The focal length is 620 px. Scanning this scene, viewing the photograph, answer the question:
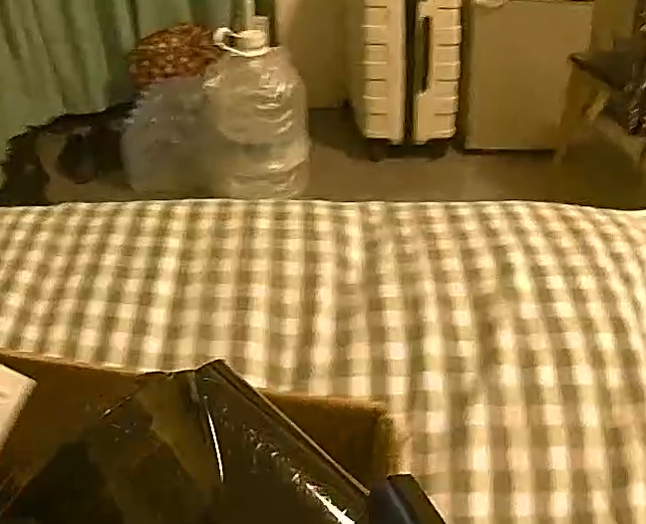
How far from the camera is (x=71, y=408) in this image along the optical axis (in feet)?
0.580

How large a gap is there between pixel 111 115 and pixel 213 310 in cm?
193.6

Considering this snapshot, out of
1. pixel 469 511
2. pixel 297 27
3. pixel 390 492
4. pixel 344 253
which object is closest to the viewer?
pixel 390 492

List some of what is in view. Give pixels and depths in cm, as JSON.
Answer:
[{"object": "checked duvet", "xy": [579, 402], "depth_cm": 25.8}]

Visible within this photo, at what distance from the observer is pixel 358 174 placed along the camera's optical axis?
68.67 inches

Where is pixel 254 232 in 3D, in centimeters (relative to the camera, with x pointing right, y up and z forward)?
(-4.1, 1.8, 37.1)

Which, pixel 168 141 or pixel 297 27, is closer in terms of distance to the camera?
pixel 168 141

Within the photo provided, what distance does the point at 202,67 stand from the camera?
75.86 inches

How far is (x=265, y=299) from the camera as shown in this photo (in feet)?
1.076

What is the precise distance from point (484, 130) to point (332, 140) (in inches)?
18.57

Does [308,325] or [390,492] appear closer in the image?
[390,492]

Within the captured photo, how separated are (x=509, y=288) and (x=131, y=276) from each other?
21.2 centimetres

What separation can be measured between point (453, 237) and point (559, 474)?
6.18 inches

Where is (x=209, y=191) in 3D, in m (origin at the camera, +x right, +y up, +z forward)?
(-0.300, 0.190, 1.628)

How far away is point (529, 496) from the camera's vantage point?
23.3 centimetres

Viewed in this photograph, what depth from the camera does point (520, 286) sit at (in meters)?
0.311

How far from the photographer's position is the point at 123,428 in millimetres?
104

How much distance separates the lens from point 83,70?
1.989 metres
